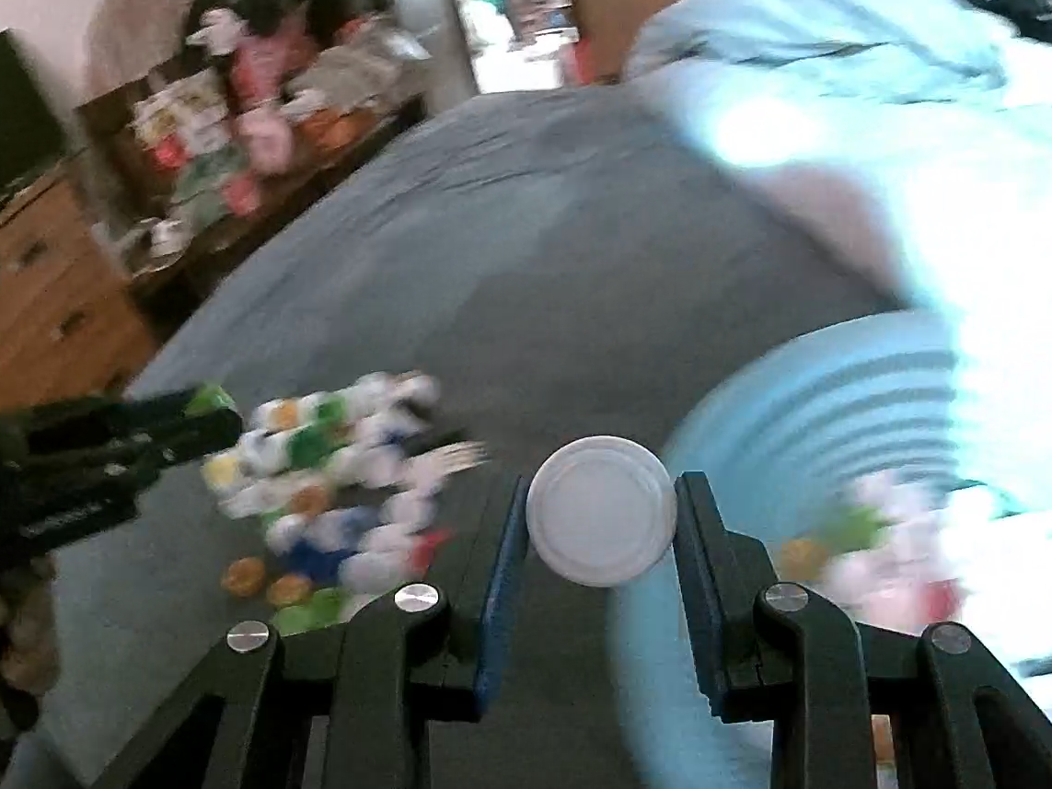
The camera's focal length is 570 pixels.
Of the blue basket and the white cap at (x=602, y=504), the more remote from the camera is the blue basket.
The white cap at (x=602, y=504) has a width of 29 mm.
